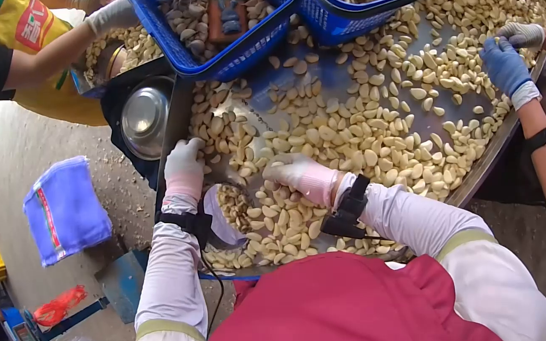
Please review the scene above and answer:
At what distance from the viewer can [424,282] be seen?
0.605 ft

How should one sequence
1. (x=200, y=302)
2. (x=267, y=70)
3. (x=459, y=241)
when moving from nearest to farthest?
(x=459, y=241) → (x=200, y=302) → (x=267, y=70)

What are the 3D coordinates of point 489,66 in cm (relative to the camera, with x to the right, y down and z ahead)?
(40.2, -18.7, 32.2)

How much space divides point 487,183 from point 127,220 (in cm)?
175.4

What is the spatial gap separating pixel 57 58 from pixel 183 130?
18.08 inches

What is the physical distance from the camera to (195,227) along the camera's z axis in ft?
1.446

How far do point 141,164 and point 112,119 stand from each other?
0.157m

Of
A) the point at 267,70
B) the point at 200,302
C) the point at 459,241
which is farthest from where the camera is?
the point at 267,70

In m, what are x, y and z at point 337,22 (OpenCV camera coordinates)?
(0.103, -0.237, 0.356)

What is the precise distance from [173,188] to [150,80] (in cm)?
32.4

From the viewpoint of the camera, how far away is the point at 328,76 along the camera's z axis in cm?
56.9

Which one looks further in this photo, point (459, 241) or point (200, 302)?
point (200, 302)

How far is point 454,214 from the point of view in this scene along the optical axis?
289mm

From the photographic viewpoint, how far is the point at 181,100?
479 millimetres

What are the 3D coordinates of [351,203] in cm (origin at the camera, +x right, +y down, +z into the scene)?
(11.5, 4.9, 36.7)

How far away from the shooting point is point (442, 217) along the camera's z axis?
29.2 centimetres

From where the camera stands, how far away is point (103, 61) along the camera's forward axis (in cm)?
63.4

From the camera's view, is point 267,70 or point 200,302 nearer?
point 200,302

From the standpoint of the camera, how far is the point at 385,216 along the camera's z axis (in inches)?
13.33

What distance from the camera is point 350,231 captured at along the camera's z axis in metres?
0.393

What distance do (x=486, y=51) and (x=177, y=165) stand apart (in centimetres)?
62.7

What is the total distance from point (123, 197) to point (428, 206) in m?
1.638
